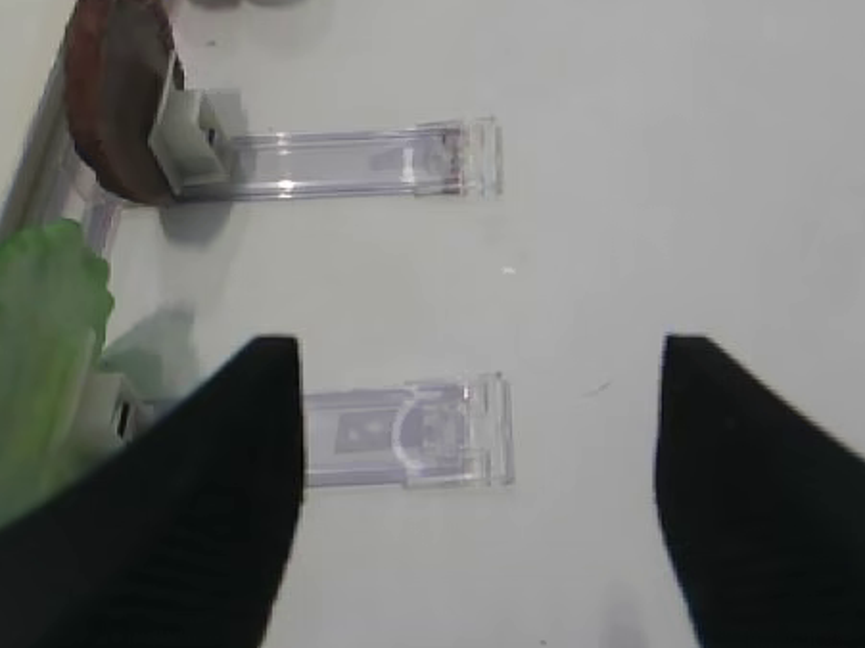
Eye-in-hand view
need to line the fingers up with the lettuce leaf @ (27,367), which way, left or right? left
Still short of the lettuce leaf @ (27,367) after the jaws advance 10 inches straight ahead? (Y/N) N
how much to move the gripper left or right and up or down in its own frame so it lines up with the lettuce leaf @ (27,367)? 5.2 inches left, 3.1 inches down
